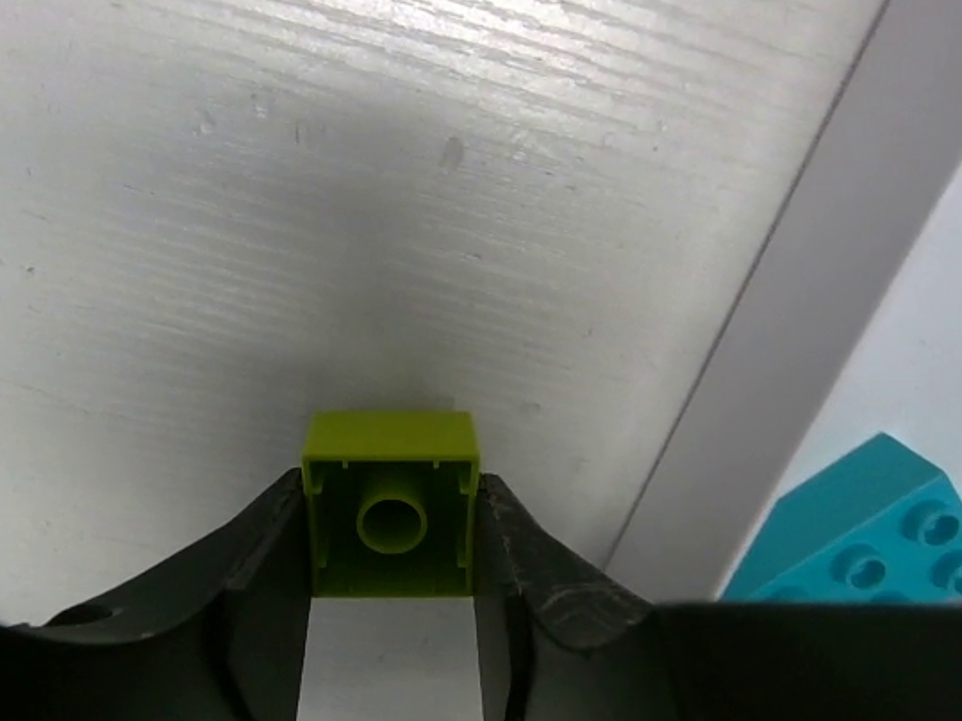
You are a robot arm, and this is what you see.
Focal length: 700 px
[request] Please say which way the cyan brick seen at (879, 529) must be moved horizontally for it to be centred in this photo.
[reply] left
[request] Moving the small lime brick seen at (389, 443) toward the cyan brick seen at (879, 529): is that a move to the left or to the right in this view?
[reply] right
